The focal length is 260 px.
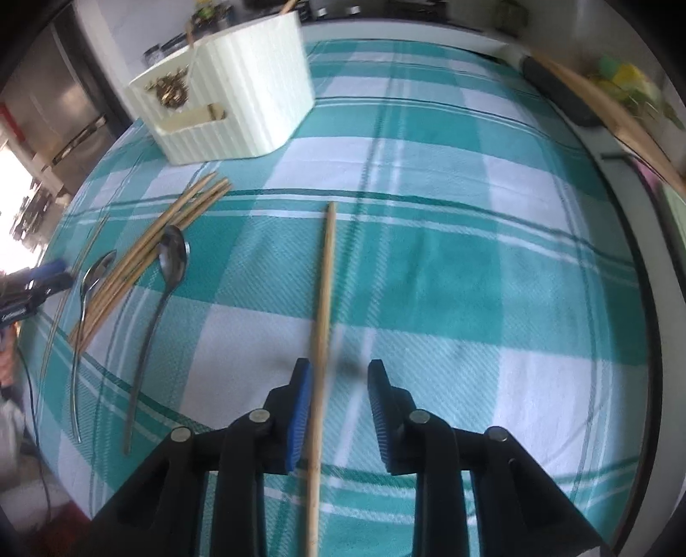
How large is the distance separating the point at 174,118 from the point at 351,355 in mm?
254

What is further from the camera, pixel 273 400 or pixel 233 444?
pixel 273 400

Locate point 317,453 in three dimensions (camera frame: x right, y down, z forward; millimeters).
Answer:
(-10, 80, 115)

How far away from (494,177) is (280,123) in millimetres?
189

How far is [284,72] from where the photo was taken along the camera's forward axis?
6.51 inches

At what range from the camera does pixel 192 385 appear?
5.36 inches

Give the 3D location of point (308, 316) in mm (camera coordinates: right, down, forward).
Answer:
(-16, 11, 146)

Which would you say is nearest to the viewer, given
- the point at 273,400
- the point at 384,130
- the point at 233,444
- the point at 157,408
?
the point at 233,444

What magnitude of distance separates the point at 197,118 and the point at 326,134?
122mm

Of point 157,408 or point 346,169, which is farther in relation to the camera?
point 346,169

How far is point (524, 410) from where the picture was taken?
108 mm

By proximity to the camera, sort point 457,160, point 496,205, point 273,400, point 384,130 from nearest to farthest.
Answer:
point 273,400
point 496,205
point 457,160
point 384,130

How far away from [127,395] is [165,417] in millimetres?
44

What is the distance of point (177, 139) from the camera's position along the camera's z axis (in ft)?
0.639

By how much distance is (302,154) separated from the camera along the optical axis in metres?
0.204

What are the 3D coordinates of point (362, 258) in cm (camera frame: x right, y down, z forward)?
(1.5, -2.2, 15.6)

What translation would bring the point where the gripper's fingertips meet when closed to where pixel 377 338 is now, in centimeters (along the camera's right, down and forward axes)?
(1.9, -1.4, 0.7)

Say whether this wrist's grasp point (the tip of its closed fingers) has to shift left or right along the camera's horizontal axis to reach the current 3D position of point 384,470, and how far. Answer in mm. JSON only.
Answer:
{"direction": "right", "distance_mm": 22}

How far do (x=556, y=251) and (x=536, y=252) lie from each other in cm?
2.2

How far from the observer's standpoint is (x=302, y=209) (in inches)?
6.99

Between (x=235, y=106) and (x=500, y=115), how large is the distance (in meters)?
0.288

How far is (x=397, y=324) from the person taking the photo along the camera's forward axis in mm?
138

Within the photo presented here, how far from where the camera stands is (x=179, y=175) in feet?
0.737

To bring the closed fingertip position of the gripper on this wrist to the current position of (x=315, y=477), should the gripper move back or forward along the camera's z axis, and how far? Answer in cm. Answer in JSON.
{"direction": "back", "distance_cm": 1.9}

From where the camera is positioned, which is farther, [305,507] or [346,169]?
[346,169]

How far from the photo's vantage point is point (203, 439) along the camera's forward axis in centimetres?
6.8

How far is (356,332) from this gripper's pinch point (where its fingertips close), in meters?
0.021
